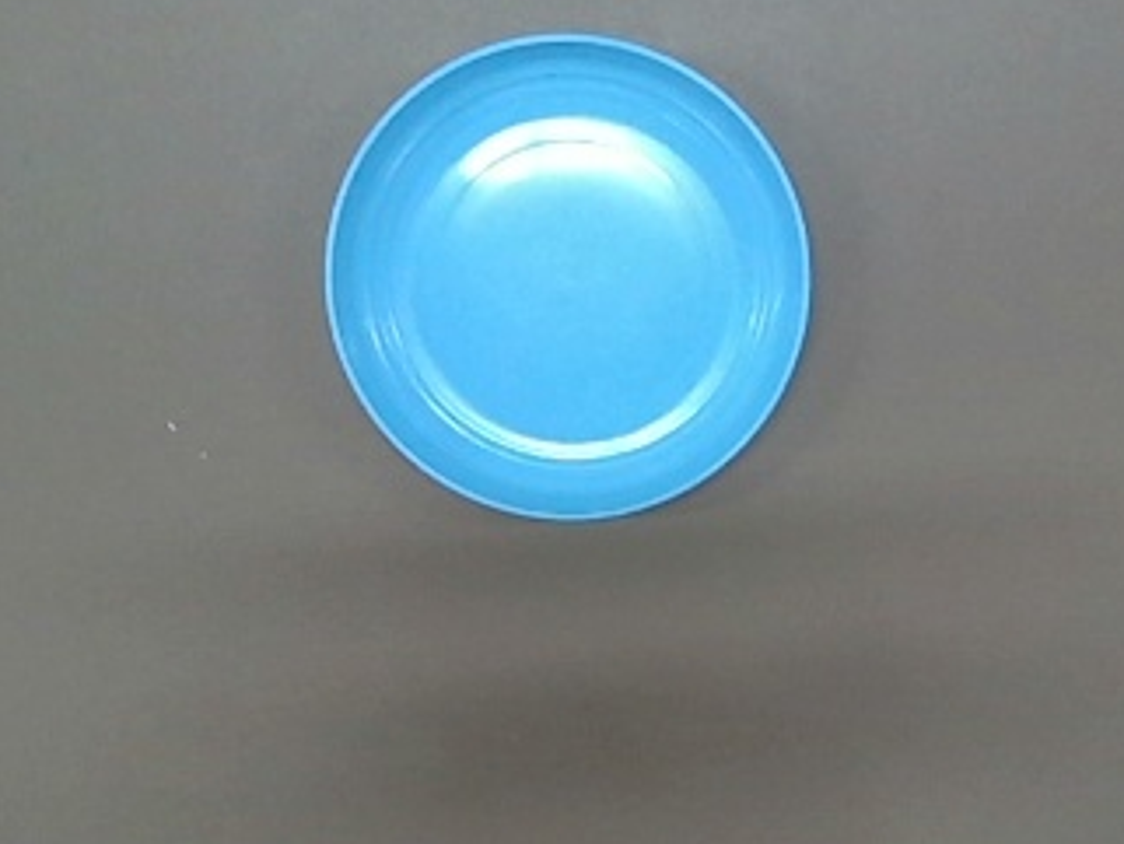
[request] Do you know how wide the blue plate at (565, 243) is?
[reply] About 20cm across.
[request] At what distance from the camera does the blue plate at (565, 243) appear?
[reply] I'd say 57cm.
